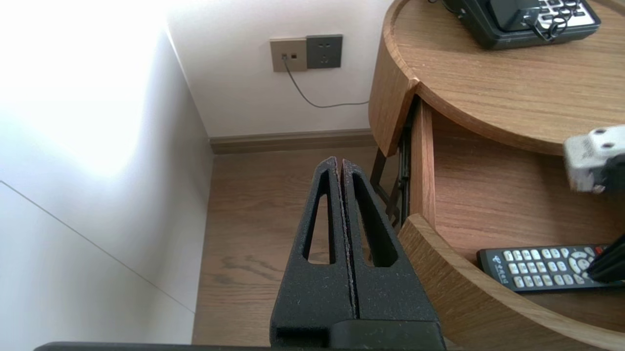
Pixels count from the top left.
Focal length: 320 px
Query: Tell me which of point <295, 176> and the remote at <542, 268> sits nearer to the lens.
Result: the remote at <542, 268>
Query: Can you tell how far point <85, 87> is from the camera in m?
Result: 0.425 m
Query: I need to know which is nearer the camera, point <258, 58> or point <149, 313>.
Result: point <149, 313>
